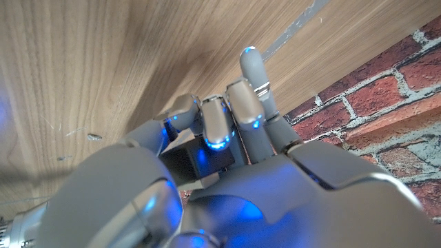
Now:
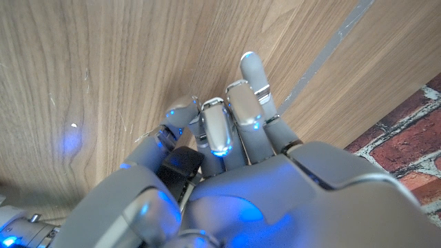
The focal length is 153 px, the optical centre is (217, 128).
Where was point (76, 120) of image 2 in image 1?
out of view
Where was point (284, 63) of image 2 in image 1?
[212, 79]
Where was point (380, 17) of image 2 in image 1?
[288, 54]
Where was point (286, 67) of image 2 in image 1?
[214, 82]
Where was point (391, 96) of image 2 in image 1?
[298, 97]
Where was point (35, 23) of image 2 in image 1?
out of view
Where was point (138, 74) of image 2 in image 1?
[62, 88]
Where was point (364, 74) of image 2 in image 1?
[277, 86]
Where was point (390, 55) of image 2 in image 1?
[296, 75]
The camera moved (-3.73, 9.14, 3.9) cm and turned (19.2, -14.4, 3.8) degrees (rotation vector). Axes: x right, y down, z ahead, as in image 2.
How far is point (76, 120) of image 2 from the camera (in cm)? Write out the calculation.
Same point in image 1: out of view, so can't triangulate
Depth by eye ≈ 19.2 cm
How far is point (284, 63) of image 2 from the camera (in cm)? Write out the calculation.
Same point in image 1: (212, 79)
Lens distortion: small, but non-square pixels can throw off triangulation
Depth by eye ≈ 20.5 cm
